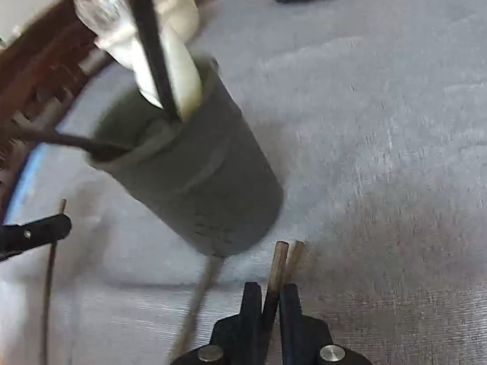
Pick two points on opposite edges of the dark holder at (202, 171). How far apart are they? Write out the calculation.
True span ≈ 7.1 cm
Opposite edges: (135, 198), (253, 136)
Span in pixels = sqrt((253 - 135)^2 + (198 - 136)^2) = 133 px
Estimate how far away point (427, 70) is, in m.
0.231
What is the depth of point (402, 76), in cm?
23.8
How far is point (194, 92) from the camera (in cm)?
12.7
